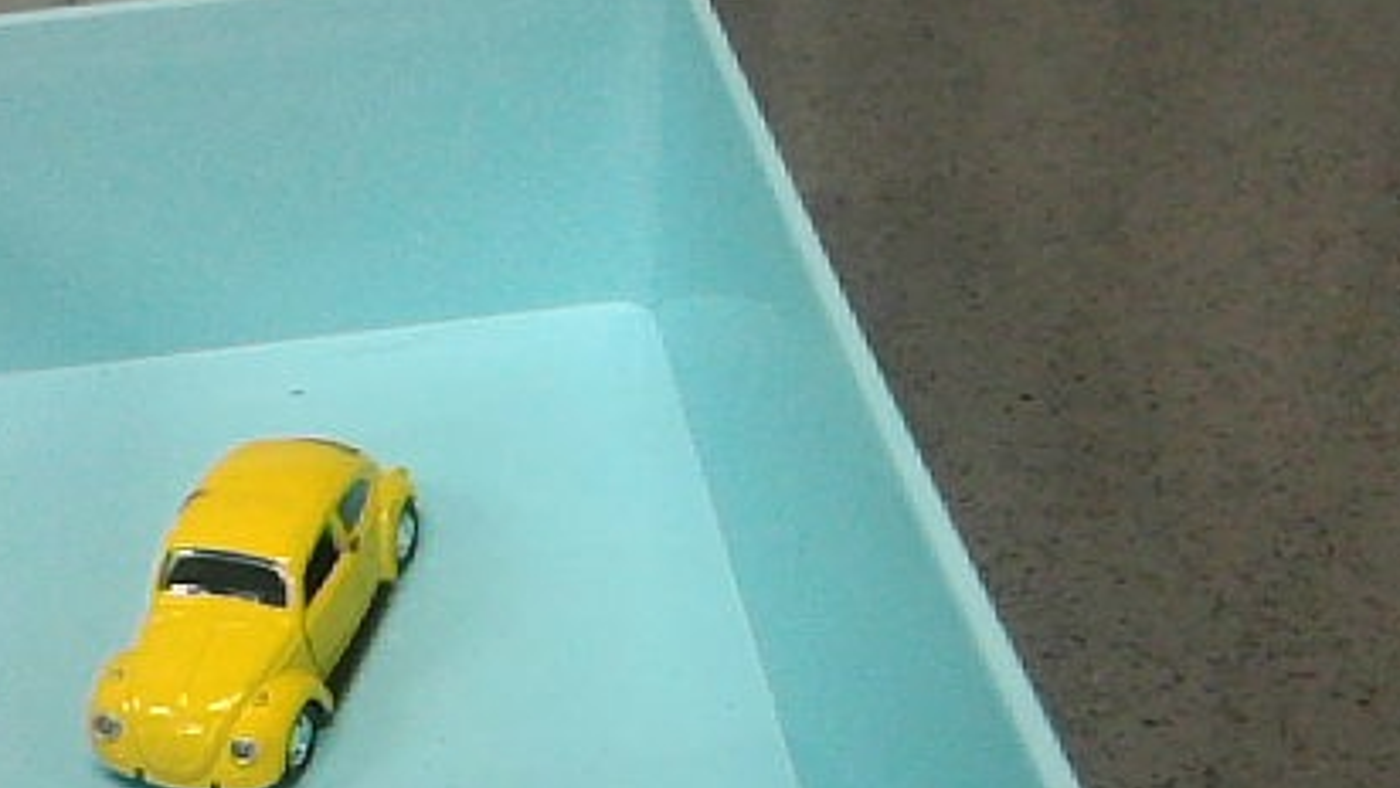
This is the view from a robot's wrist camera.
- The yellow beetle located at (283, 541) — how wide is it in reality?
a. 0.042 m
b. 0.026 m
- a
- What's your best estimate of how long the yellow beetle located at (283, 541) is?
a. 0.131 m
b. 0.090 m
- b
